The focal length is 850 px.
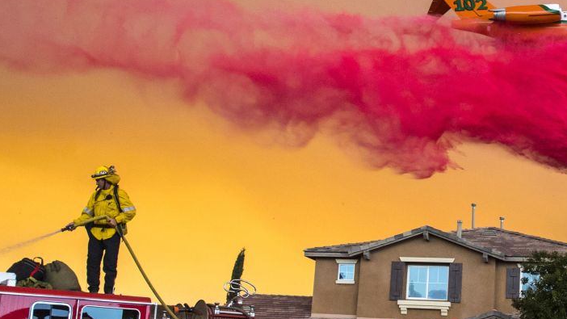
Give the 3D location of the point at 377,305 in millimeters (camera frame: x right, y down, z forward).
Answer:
(3645, 5649, 32294)

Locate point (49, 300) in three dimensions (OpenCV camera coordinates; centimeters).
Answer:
(-286, 175, 1069)

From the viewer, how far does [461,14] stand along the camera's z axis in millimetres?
21787

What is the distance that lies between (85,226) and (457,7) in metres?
13.0

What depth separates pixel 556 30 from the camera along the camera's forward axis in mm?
20980

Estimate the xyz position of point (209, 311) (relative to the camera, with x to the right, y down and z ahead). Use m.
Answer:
(-0.98, 2.03, 11.36)

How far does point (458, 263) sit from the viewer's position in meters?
31.6

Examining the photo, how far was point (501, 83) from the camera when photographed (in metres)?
18.1

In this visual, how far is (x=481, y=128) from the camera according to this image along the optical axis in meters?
17.7

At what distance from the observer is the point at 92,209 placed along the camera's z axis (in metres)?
12.6

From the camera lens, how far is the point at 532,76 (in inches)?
725

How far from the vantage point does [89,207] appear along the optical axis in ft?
41.6

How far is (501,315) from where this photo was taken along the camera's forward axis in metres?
28.9
